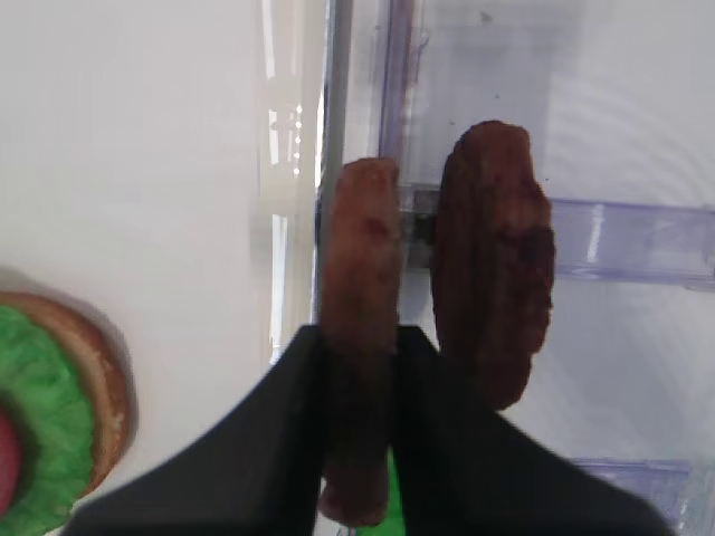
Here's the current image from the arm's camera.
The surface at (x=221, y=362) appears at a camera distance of 9 in.
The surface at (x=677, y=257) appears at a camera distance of 9 in.
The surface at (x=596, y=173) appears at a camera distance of 9 in.
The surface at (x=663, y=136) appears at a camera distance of 9 in.
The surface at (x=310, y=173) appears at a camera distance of 9 in.
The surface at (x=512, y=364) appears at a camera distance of 6 in.
